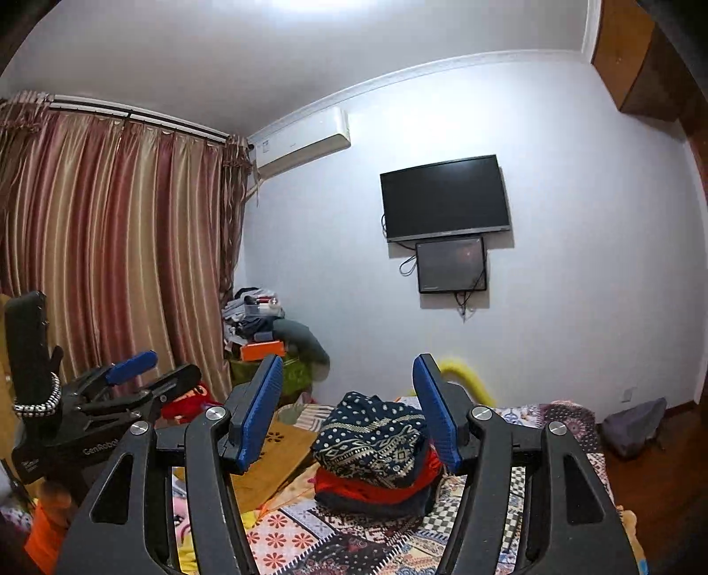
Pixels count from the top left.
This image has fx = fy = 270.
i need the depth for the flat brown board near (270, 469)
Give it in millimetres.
744 mm
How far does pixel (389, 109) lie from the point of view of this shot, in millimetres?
1547 mm
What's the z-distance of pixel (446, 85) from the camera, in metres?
1.326 m
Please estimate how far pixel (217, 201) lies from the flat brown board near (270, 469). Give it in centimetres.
198.4 cm
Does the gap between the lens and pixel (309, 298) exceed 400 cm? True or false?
False
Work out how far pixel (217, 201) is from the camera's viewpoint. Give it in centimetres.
197.8 cm
